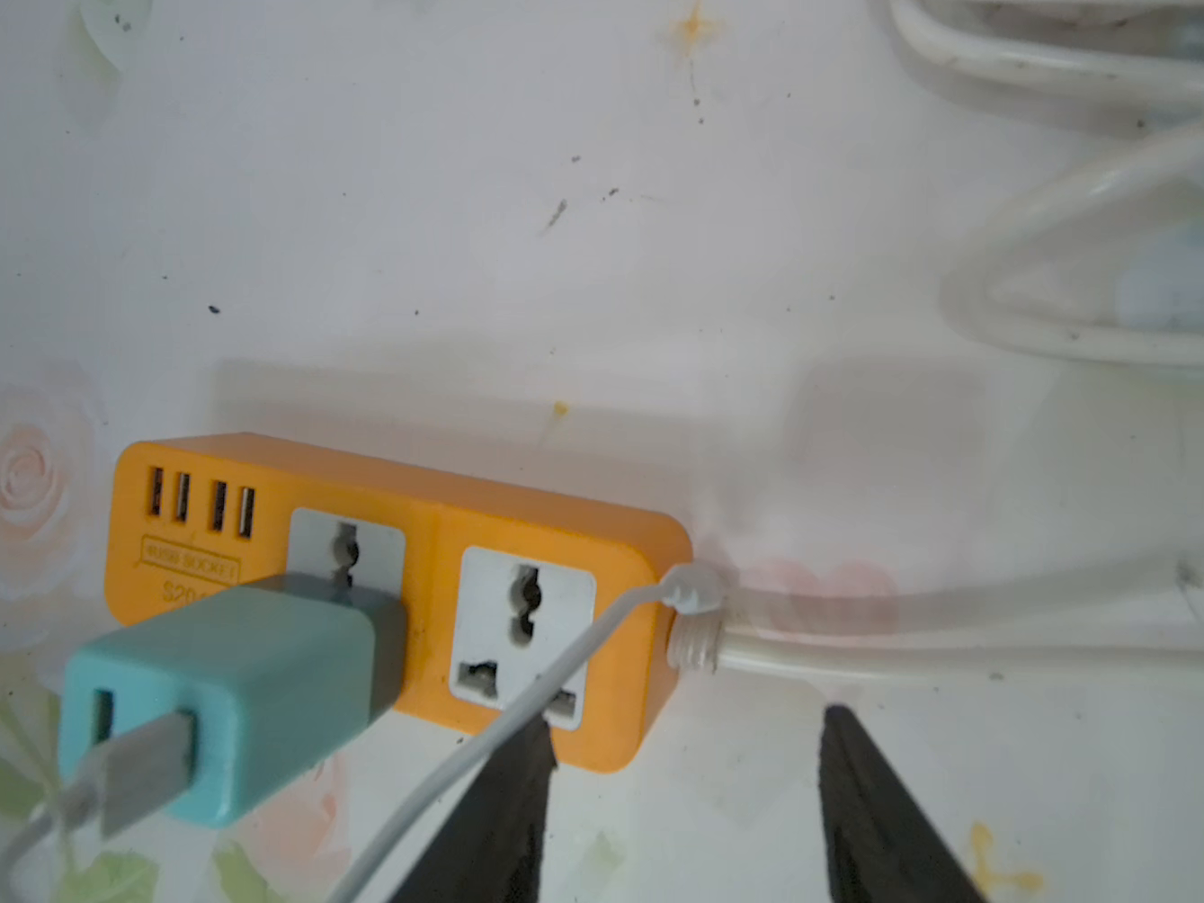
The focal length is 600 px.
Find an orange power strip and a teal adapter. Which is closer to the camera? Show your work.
Orange power strip: pixel (209, 496), depth ≈ 16.2 cm
Teal adapter: pixel (274, 661), depth ≈ 11.6 cm
Comparison: 11.6 < 16.2
Answer: teal adapter
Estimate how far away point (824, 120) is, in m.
0.15
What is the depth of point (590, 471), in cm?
16.8
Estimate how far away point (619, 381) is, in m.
0.17
